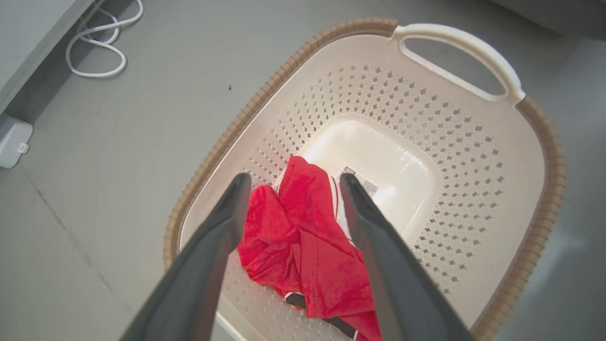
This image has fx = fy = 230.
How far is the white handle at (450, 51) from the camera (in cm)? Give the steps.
Actual span ≈ 10.4 cm
Edge pixels: (401, 26), (522, 90)
Span in pixels = √((522 - 401)² + (90 - 26)²) = 137 px
Depth = focal length × actual span / span in pixels = 230 × 10.4 / 137 = 17.5 cm
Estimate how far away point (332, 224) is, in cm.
26.3
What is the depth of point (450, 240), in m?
0.231
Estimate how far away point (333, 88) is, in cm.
26.6
